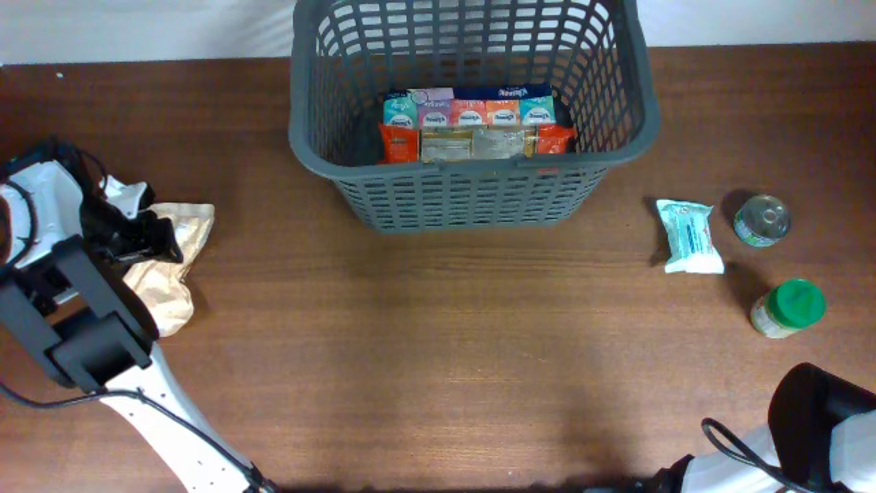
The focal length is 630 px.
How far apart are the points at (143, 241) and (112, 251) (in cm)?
3.9
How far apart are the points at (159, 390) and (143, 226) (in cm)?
33.1
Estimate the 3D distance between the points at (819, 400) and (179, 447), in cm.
57.8
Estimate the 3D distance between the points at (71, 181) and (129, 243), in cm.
16.3
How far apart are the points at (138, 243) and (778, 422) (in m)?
0.78
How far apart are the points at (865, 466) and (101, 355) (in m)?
0.62
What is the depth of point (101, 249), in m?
0.83
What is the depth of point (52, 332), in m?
0.56
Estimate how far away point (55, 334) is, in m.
0.56
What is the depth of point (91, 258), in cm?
56.0
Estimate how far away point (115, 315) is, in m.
0.58
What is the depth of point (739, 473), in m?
0.58
